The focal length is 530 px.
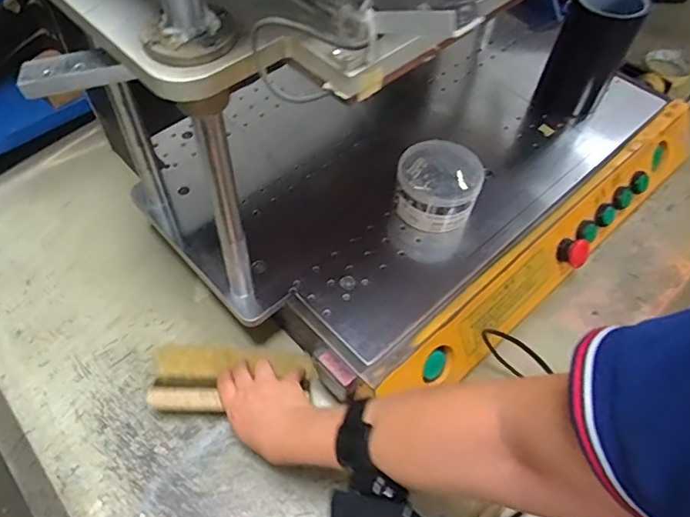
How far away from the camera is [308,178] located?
712 mm

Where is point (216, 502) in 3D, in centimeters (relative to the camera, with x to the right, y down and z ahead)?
(-13.6, 25.6, 55.1)

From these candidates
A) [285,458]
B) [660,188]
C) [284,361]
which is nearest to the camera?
[285,458]

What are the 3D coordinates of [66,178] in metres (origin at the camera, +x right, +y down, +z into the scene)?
(-0.422, -0.120, 0.768)

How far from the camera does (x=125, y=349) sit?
642 millimetres

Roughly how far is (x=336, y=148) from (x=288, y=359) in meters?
0.297

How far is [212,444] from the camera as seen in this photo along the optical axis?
1.902 feet

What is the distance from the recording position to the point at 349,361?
22.13 inches

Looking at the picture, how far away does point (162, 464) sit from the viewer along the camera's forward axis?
0.569m

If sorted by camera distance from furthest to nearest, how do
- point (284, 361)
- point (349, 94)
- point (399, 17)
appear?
point (284, 361) → point (349, 94) → point (399, 17)

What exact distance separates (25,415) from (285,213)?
0.388 metres

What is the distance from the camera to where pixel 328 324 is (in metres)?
0.586

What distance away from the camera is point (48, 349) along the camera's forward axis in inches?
25.03

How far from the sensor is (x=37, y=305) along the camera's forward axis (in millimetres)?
673

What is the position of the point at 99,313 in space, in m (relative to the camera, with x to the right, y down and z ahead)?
(-0.320, 0.072, 0.668)

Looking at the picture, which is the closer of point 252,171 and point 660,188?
point 252,171

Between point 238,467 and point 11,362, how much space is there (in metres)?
0.315

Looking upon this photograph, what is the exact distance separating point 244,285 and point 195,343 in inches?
4.91

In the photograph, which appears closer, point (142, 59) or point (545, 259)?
point (142, 59)

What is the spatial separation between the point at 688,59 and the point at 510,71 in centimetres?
35.2

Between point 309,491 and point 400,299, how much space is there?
0.745 ft

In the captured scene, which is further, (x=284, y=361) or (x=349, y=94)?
(x=284, y=361)

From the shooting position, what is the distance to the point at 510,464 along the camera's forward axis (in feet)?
1.108
